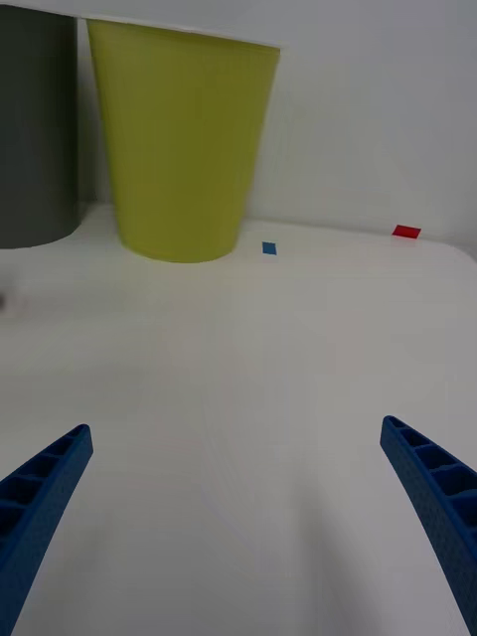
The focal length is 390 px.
Question: Can you tell how far the spot at pixel [110, 239] is from the camera?
A) 494 mm
B) 325 mm
Answer: A

Question: Which one is deeper in the image, the spot at pixel [305, 435] or the spot at pixel [195, 293]?
A) the spot at pixel [195, 293]
B) the spot at pixel [305, 435]
Answer: A

Question: Out of the spot at pixel [86, 69] and the spot at pixel [60, 530], which one is the farther away?
A) the spot at pixel [86, 69]
B) the spot at pixel [60, 530]
Answer: A

Question: Using depth, how far is the spot at pixel [86, 69] from the spot at pixel [115, 192]?
A) 165 mm
B) 107 mm
Answer: A

Question: Depth of the spot at pixel [115, 192] from the viewer?
A) 451 mm
B) 777 mm
C) 152 mm
D) 262 mm
Answer: A

Question: Work out how far the spot at pixel [238, 210] is from the camera's viewpoint.
A) 940 mm
B) 478 mm
Answer: B

